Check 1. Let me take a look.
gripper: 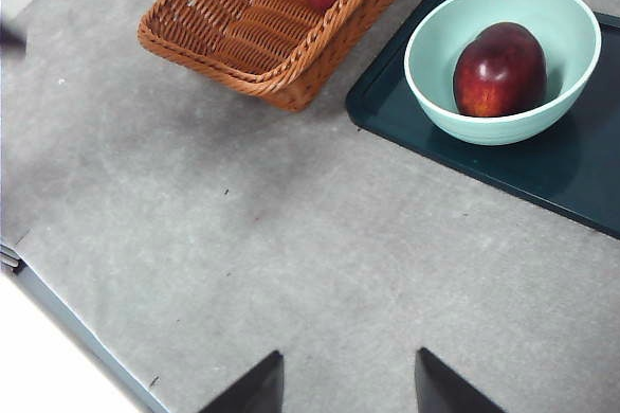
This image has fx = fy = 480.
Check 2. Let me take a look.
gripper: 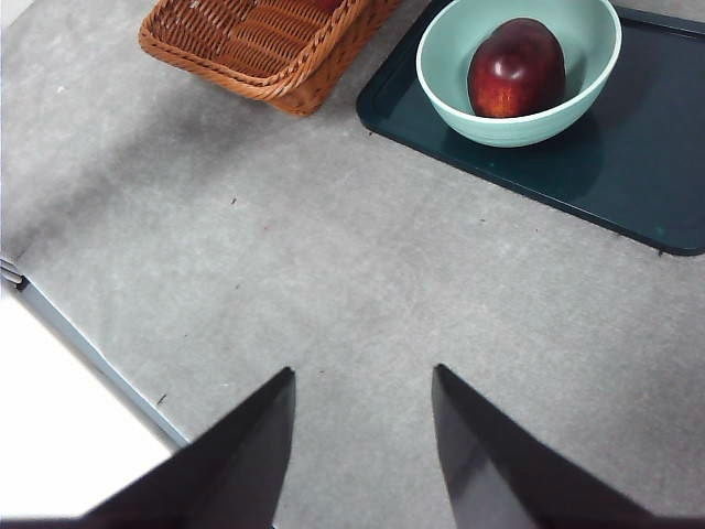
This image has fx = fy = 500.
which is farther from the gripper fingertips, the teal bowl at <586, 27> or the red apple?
teal bowl
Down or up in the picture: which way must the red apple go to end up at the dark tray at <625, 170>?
down
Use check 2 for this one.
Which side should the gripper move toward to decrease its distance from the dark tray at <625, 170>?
right
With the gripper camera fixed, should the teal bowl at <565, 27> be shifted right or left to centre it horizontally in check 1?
left
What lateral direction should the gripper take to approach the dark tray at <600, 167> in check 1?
right
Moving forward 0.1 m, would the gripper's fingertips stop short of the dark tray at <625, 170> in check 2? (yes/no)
yes
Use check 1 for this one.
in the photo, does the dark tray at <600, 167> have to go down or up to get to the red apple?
up
